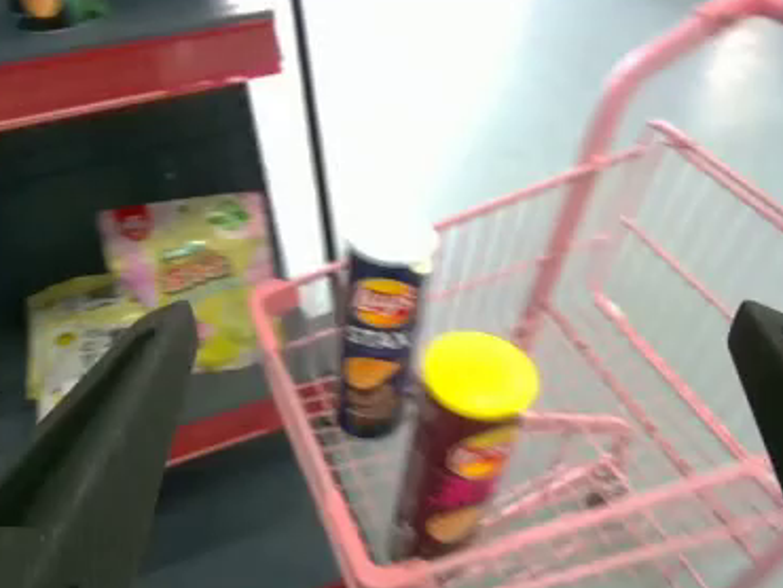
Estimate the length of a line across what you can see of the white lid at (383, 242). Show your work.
Physical span ~ 6.4 cm
Endpoints: (350, 242), (436, 242)
Span in the image = 436 - 350 = 86 px
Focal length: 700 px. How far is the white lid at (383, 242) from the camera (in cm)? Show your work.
Distance from the camera = focal length * physical span / span in the image = 700 * 6.4 / 86 = 52.1 cm
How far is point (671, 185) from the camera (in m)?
2.028
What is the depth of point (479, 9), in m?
2.871
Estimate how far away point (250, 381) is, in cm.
80.8
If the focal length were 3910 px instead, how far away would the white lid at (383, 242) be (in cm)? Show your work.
Distance from the camera = focal length * physical span / span in the image = 3910 * 6.4 / 86 = 291.0 cm
